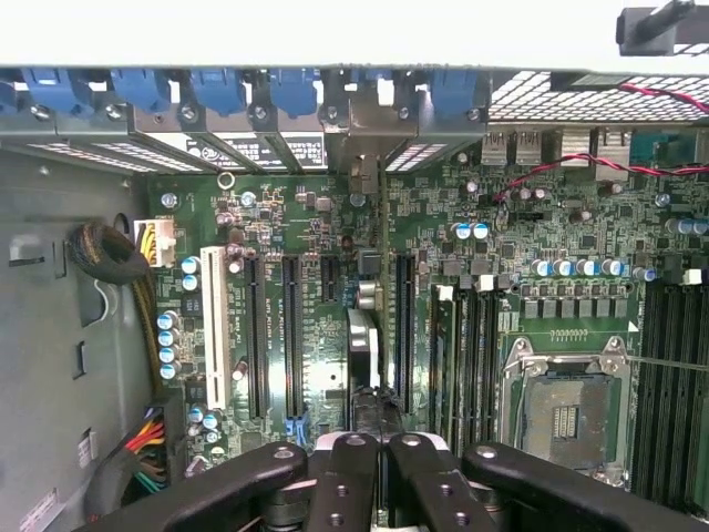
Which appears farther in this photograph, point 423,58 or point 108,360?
point 108,360

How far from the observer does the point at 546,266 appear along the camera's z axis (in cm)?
23.5

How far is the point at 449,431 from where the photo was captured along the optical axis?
25.0 cm

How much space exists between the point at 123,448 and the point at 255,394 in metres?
0.069

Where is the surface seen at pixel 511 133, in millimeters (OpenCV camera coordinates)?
(80, -70, 220)

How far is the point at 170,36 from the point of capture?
0.082 metres

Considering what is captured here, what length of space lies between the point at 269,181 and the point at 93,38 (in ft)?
0.495

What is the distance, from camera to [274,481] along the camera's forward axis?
0.306 ft

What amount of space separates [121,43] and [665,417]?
315 mm

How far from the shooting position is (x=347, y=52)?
0.083 m

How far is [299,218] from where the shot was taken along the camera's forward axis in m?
0.235

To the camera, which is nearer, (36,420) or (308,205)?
(36,420)

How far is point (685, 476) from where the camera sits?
0.259m

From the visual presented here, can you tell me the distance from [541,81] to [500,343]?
0.149 metres

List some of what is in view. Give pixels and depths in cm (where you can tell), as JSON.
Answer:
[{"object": "gpu", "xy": [365, 345]}, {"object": "green motherboard", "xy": [322, 367], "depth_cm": 24.4}]

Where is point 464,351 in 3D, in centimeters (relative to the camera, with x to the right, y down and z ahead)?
(6.2, 4.5, 24.5)

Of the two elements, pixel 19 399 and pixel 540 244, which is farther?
pixel 540 244

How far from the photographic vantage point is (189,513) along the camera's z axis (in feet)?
0.266
